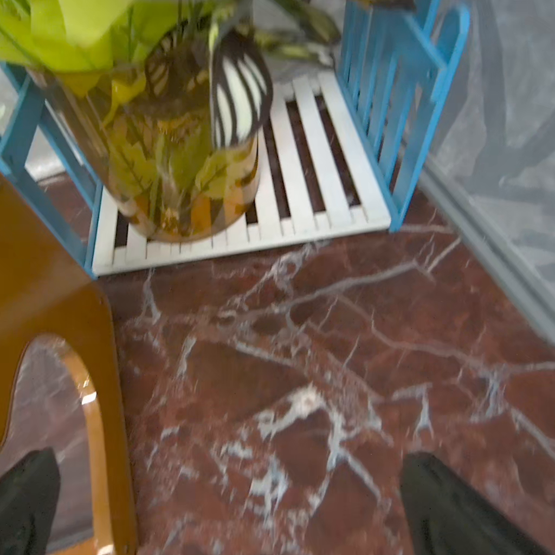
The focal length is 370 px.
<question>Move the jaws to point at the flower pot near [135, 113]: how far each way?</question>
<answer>left: 62 millimeters / up: 60 millimeters</answer>
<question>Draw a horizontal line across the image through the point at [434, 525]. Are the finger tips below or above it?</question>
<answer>above</answer>
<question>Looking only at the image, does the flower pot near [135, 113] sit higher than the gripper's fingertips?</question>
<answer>yes</answer>
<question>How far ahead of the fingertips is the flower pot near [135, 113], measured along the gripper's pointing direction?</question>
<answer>approximately 189 millimeters</answer>
